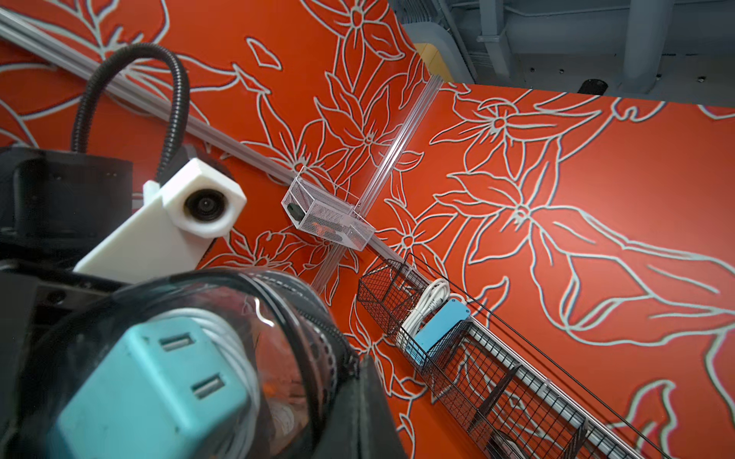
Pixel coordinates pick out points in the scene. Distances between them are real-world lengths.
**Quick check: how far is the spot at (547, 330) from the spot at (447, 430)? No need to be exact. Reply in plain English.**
They're about 31 cm apart.

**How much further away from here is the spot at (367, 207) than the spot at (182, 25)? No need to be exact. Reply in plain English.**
by 44 cm

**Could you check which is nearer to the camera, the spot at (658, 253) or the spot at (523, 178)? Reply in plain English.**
It's the spot at (658, 253).

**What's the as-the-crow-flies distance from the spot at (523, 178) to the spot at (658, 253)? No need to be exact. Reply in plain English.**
Roughly 26 cm in a straight line.

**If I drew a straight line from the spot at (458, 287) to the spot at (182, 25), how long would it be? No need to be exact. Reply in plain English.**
Close to 79 cm.

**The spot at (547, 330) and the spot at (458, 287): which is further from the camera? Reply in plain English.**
The spot at (458, 287), I'd say.

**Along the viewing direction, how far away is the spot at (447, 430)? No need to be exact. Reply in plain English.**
I'd say 58 cm.

